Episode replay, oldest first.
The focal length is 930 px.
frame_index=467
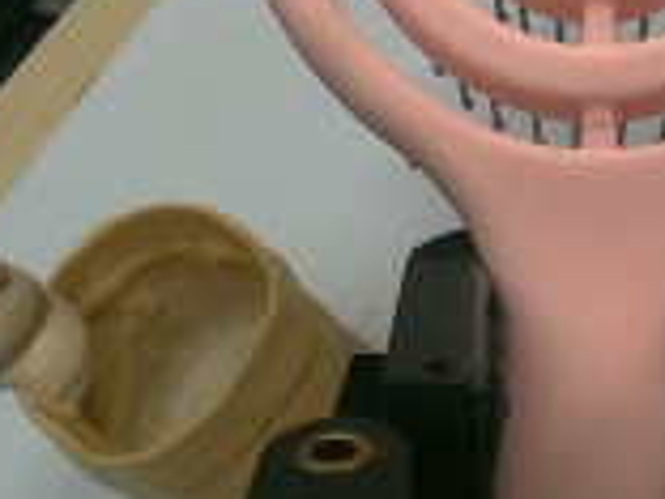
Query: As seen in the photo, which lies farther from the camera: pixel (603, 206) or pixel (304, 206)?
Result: pixel (304, 206)
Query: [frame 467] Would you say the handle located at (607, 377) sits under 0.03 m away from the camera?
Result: no
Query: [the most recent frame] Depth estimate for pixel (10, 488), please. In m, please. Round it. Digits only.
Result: 0.33
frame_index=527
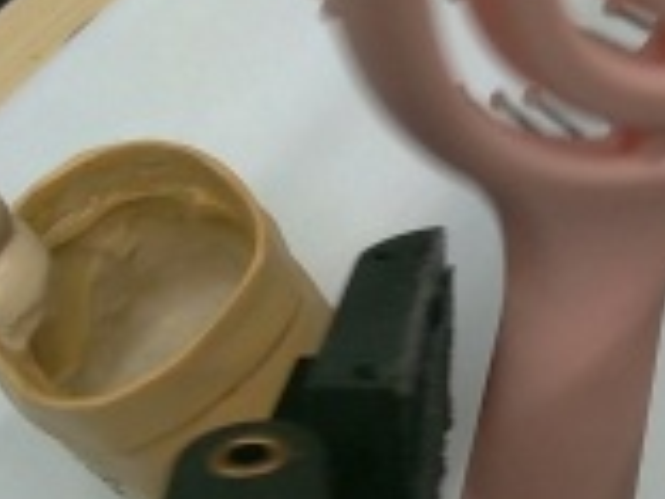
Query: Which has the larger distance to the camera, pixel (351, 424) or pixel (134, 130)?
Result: pixel (134, 130)
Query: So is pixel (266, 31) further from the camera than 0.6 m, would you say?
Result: no
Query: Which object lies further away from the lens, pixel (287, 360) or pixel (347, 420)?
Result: pixel (287, 360)
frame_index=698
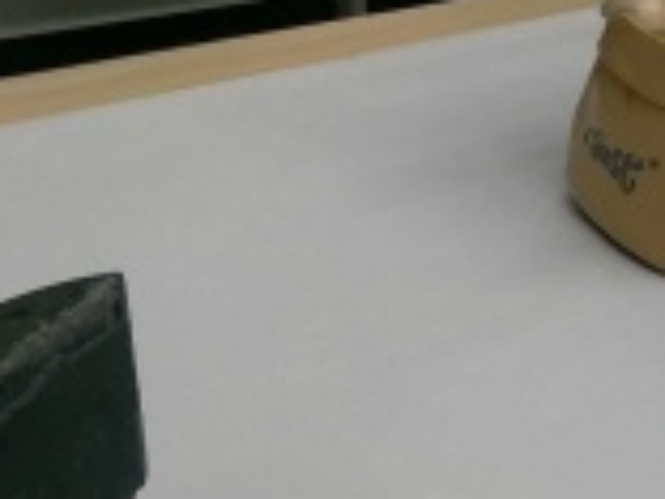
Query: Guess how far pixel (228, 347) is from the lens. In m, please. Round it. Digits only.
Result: 0.27
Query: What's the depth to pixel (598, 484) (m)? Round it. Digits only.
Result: 0.22
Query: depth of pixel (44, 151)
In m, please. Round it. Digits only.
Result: 0.37
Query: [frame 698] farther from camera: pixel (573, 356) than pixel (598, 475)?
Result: yes
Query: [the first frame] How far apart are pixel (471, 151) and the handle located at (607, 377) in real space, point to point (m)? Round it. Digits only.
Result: 0.02
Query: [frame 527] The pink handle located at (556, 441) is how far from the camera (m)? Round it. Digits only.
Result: 0.10
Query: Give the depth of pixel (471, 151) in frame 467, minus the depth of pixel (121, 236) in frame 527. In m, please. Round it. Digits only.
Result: -0.17
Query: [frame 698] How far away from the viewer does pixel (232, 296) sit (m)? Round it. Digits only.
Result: 0.29
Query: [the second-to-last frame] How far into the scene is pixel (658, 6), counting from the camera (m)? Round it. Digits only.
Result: 0.07
